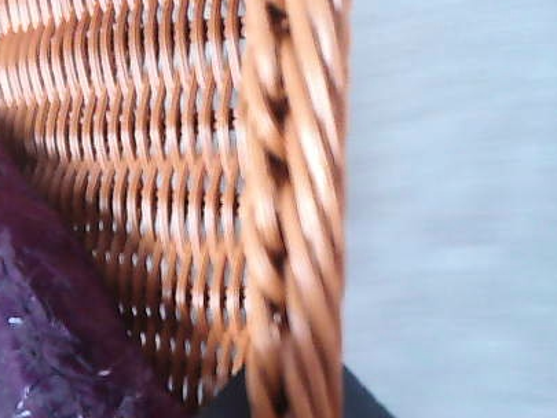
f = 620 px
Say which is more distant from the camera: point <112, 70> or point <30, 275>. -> Probably point <112, 70>.
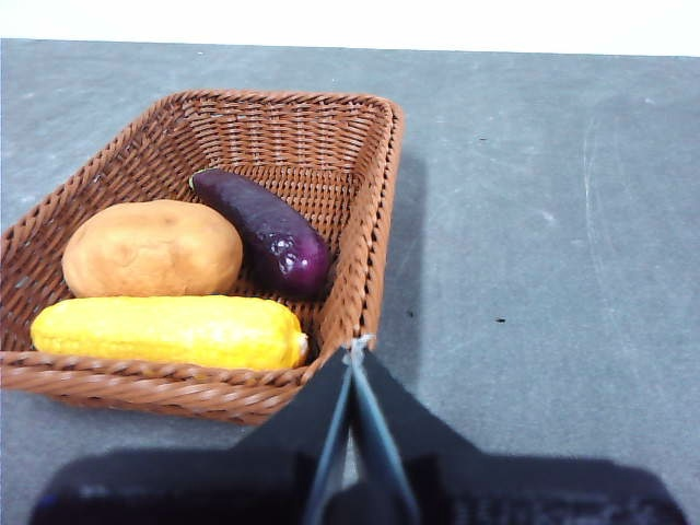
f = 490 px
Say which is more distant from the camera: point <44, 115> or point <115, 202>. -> Probably point <44, 115>.
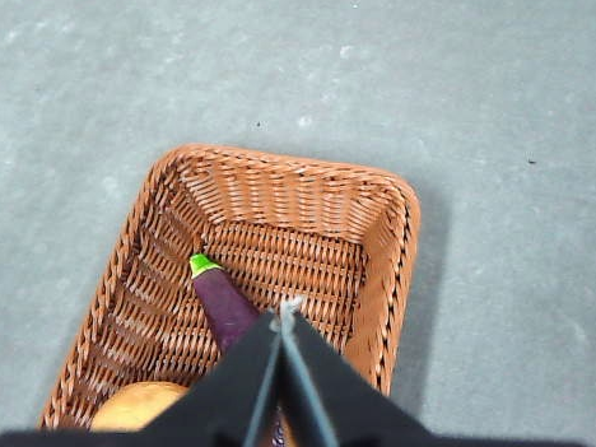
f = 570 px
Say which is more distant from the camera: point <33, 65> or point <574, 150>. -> Probably point <33, 65>.
